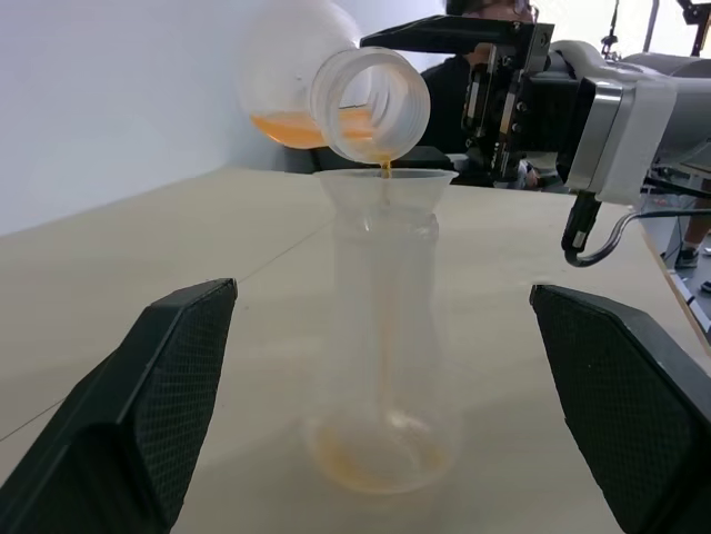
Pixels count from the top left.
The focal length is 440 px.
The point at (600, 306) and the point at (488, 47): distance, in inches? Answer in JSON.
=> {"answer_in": 6.3}
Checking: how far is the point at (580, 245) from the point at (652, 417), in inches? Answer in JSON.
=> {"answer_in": 7.1}
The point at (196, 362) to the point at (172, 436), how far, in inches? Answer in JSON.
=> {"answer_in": 0.5}
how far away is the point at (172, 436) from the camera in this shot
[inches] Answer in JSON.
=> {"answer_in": 2.6}
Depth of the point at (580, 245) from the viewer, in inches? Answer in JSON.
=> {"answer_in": 8.8}
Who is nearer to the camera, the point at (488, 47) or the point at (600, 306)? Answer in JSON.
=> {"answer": "point at (600, 306)"}
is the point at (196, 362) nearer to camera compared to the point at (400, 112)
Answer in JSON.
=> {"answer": true}
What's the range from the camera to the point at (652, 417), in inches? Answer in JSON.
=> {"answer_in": 2.5}
